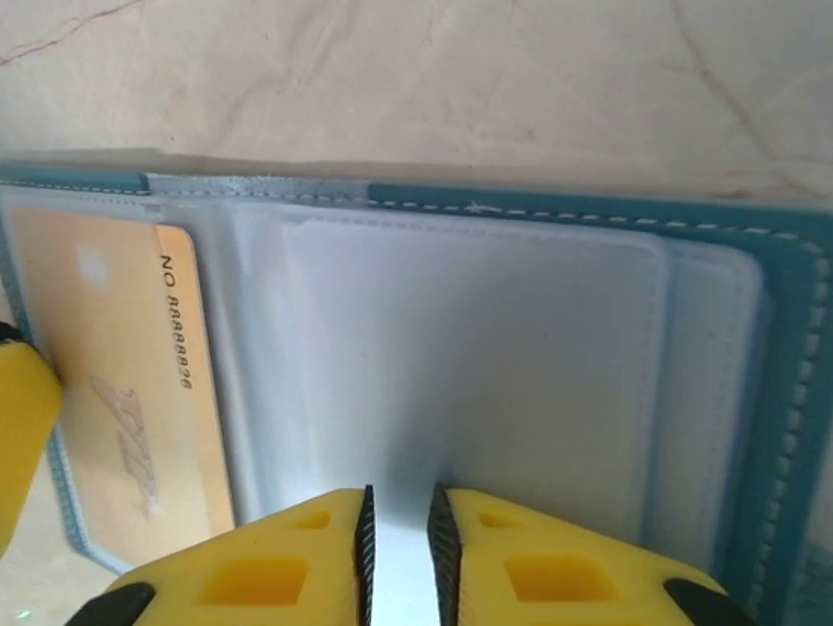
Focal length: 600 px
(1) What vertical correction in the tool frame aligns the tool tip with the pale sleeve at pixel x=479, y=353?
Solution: up: 2.7 cm
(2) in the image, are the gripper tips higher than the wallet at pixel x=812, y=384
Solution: no
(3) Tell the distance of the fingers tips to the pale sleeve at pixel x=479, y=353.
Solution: 2.9 cm
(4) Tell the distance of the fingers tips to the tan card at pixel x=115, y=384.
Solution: 7.2 cm
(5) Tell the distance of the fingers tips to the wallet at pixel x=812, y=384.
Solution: 5.8 cm
